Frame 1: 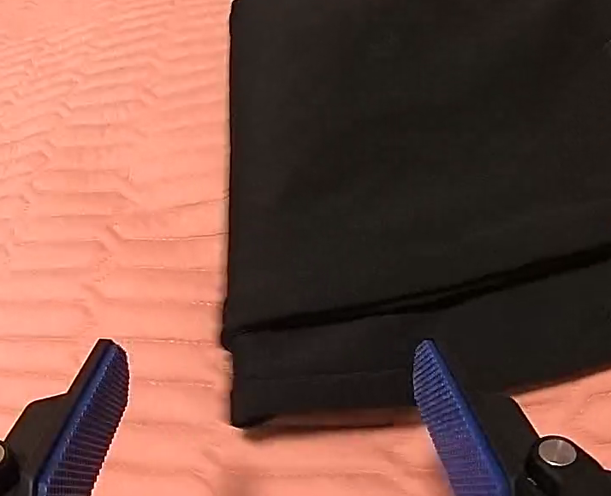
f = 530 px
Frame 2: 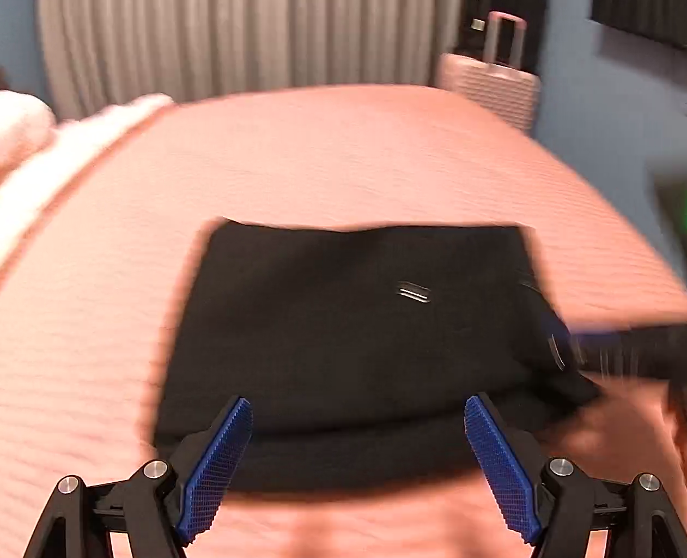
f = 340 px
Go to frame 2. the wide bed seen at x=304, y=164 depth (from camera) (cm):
52
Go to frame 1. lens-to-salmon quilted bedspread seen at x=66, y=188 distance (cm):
27
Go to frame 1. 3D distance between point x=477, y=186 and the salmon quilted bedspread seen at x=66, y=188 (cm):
21
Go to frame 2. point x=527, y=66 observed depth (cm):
113
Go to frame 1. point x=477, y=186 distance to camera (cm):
20
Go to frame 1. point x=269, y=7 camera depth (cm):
29
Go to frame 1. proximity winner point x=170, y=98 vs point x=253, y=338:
point x=253, y=338
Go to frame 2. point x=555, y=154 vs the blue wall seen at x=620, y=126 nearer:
blue wall seen at x=620, y=126
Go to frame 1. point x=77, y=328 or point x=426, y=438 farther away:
point x=77, y=328
